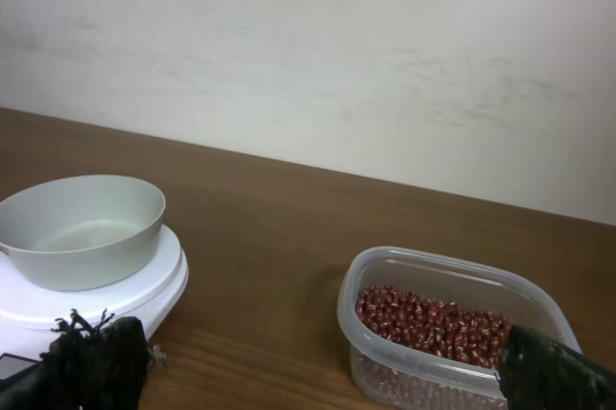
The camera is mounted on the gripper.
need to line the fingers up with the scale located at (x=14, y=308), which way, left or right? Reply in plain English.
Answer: Hmm, left.
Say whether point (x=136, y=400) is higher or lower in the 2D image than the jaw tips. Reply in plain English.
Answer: In the 2D image, point (x=136, y=400) appears lower than the jaw tips.
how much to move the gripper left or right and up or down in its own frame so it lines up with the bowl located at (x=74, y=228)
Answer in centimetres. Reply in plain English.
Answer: To line the gripper up with the bowl located at (x=74, y=228) in its own frame, it should move 23.2 centimetres to the left and 8.7 centimetres down.
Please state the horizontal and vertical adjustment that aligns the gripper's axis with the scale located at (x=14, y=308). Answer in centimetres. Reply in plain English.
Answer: You'd move 22.5 centimetres to the left and 10.5 centimetres down.
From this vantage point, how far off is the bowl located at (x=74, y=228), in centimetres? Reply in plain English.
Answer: The depth is 33.4 centimetres.
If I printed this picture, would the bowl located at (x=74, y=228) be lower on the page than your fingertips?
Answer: No.
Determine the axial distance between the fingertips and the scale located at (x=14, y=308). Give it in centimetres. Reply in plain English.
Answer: 13.3 centimetres.
